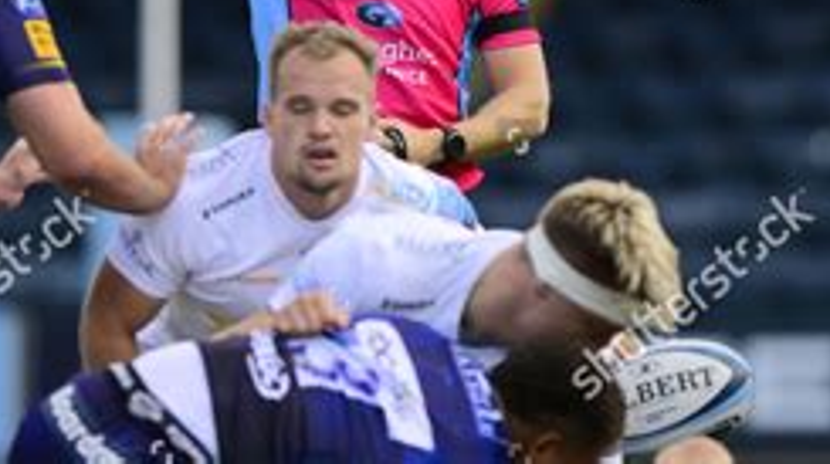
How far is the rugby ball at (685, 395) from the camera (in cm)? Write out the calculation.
Edge pixels: (619, 383), (755, 383)
Physical size ≈ 27.6 cm
Size in the image = 755 - 619 = 136 px
Focal length ≈ 7390 px
Distance from the camera = focal length × physical size / size in the image = 7390 × 27.6 / 136 = 1499.7 cm
